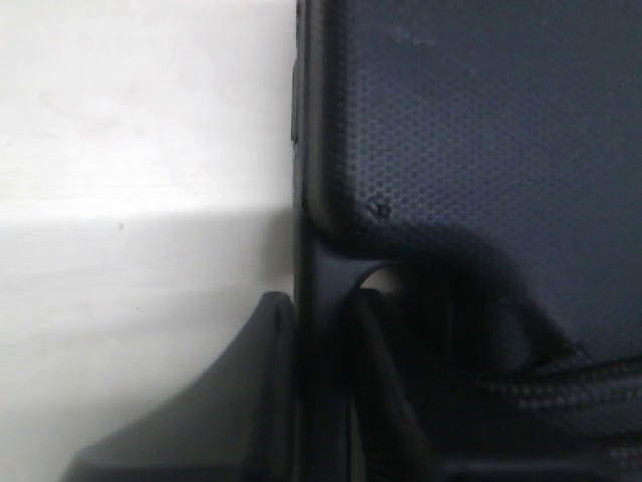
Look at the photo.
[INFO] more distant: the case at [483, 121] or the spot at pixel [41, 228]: The spot at pixel [41, 228].
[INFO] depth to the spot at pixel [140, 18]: 158 millimetres.
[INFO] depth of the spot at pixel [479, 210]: 102 millimetres.
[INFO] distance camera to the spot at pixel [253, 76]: 163 millimetres.
